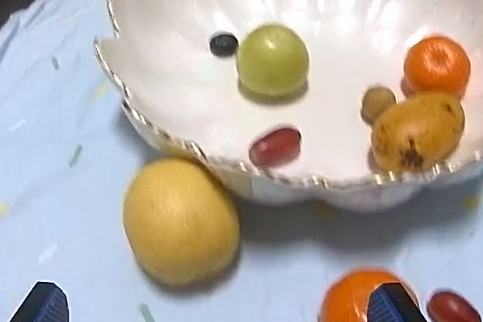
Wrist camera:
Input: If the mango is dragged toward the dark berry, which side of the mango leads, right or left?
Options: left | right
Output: left
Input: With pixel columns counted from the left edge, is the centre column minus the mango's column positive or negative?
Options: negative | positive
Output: negative
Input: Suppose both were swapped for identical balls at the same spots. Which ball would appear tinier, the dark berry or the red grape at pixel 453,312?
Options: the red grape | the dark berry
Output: the dark berry
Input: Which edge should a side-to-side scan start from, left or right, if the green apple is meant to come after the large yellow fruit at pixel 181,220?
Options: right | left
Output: left
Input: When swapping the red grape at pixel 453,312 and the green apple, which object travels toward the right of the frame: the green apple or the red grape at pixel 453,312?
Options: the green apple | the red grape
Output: the green apple
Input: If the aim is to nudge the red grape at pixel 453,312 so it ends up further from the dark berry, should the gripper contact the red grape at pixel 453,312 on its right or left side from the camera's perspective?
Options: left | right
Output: left
